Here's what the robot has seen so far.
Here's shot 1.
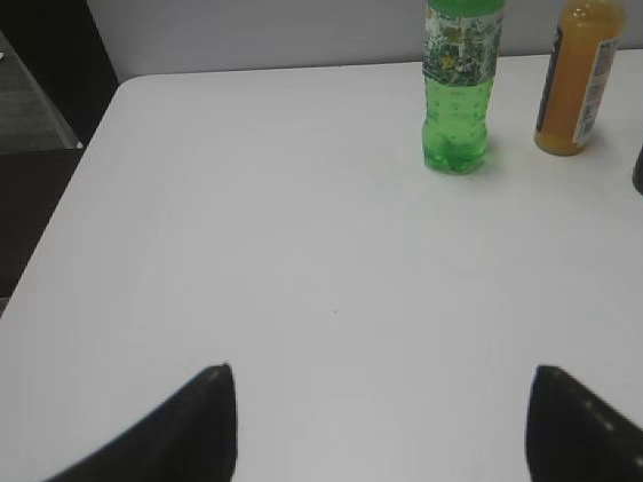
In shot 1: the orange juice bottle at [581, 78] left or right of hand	Right.
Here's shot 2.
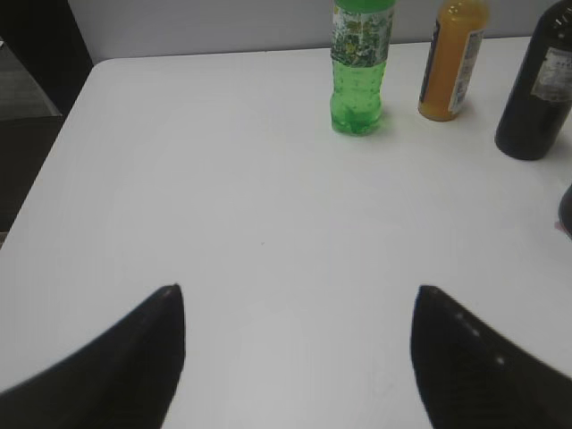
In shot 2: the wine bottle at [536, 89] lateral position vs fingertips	Right by 0.23m.
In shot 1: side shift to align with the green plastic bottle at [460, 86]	Right by 0.07m.
